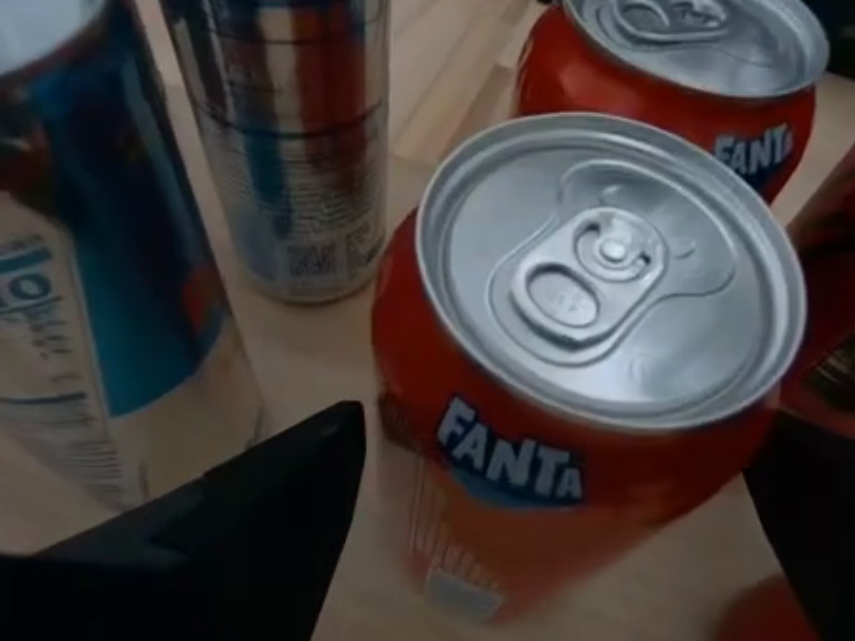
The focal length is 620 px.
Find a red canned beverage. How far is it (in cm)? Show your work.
Location: (588, 311)
Edge pixels: (442, 167), (673, 520)
Span in pixels = √((673 − 442)² + (520 − 167)²) = 422 px
True span ≈ 5.8 cm
Depth = focal length × true span ÷ span in pixels = 620 × 5.8 ÷ 422 = 8.5 cm
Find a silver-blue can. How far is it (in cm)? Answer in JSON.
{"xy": [279, 39], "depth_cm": 13.7}
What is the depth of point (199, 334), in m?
0.121
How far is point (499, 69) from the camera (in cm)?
38.2
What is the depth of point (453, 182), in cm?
8.7
